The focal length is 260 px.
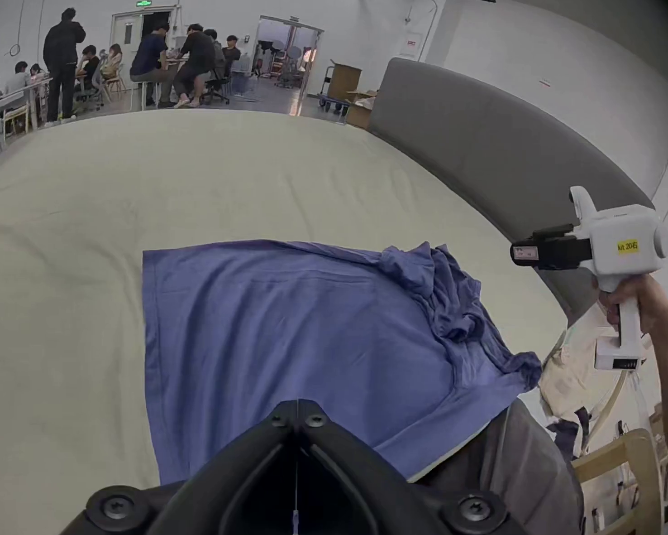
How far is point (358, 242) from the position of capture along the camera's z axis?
18.70 inches

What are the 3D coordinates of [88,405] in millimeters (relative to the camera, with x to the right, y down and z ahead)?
(-227, 128, 140)

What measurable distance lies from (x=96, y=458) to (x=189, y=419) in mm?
104

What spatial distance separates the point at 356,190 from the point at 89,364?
65.0 centimetres

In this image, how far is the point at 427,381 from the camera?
291 mm

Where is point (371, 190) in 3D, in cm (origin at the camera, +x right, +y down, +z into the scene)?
(10.6, -21.3, 69.3)

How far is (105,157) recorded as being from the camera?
461mm

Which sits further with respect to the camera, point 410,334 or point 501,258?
point 501,258

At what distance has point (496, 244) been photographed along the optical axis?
76.4 centimetres

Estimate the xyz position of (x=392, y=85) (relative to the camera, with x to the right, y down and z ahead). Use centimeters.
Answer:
(36.4, -102.2, 122.3)

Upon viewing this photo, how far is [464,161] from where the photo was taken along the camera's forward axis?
97.6 centimetres

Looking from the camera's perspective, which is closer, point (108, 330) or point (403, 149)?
point (108, 330)

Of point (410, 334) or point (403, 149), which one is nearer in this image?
point (410, 334)

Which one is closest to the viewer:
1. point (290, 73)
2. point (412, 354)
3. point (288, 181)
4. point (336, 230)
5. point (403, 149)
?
point (412, 354)

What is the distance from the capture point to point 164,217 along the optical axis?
1.181 ft

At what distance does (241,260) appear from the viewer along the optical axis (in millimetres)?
344

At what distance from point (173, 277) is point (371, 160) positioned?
852 millimetres

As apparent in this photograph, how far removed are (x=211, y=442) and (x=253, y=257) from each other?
250mm

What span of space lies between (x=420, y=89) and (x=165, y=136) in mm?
1170

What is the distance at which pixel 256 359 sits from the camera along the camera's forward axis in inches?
9.64

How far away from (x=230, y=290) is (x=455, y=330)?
320mm

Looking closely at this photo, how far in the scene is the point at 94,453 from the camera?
0.376 ft

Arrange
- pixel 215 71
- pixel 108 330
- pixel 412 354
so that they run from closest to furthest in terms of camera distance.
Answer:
pixel 108 330 < pixel 412 354 < pixel 215 71
